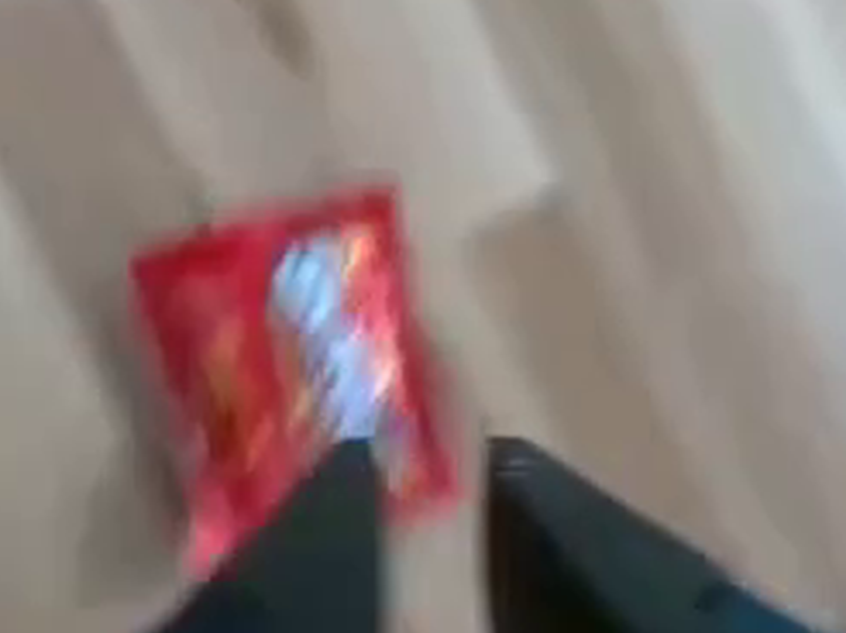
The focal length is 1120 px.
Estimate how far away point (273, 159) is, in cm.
28.2
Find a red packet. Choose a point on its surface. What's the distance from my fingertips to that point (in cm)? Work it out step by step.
Where the fingertips would meet: pixel (450, 486), depth ≈ 10.9 cm
Red packet: pixel (269, 294), depth ≈ 26.7 cm
Forward = object depth - fingertip depth = 26.7 - 10.9 = 15.8 cm
Right of the fingertips ≈ -2.8 cm
Down from the fingertips ≈ -1.9 cm
Straight-line distance = sqrt(forward^2 + right^2 + down^2) = sqrt(15.8^2 + (-2.8)^2 + (-1.9)^2) = 16.2 cm
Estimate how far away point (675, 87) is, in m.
0.31
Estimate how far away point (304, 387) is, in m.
0.27
